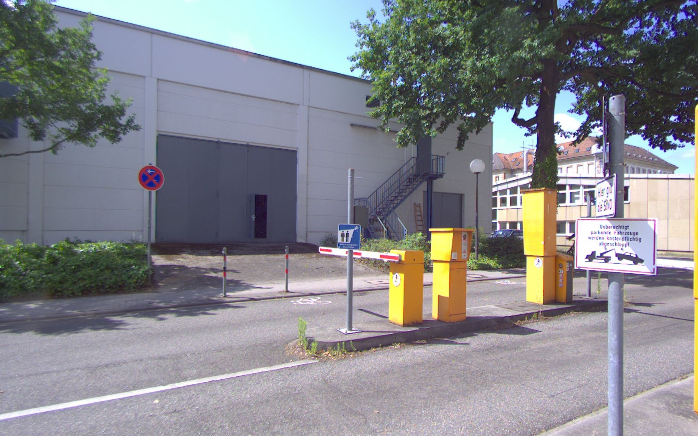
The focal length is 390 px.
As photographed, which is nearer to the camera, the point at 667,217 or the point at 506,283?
the point at 506,283

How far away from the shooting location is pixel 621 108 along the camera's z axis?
2311mm

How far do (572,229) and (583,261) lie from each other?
0.19 m

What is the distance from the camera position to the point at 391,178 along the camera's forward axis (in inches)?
823

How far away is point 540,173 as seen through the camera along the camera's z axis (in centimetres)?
1554

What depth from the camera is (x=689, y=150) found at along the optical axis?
2.87 m

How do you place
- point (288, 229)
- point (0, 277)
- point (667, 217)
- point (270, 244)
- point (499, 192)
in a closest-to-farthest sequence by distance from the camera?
point (0, 277), point (270, 244), point (288, 229), point (667, 217), point (499, 192)

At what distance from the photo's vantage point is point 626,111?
2.14m

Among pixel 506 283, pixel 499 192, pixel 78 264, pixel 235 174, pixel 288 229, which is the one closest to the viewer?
pixel 78 264

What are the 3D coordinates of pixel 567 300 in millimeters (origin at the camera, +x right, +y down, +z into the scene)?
(4037, 1461, 7093)

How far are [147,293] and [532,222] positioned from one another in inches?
315

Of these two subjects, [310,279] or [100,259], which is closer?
[100,259]

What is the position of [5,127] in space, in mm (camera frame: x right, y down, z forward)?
(-11260, -2852, 13280)

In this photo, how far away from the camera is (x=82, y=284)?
8579 mm

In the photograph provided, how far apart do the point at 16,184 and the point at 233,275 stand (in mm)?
8832

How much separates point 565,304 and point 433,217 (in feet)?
51.0

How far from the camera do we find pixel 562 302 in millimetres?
6967

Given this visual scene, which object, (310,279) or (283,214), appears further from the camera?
(283,214)

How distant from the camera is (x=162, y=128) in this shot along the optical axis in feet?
51.6

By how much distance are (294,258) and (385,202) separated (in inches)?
325

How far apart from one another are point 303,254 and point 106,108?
7.23 metres

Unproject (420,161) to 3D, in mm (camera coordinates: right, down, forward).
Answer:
(3971, -3036, 21715)

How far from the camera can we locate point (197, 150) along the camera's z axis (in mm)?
16346
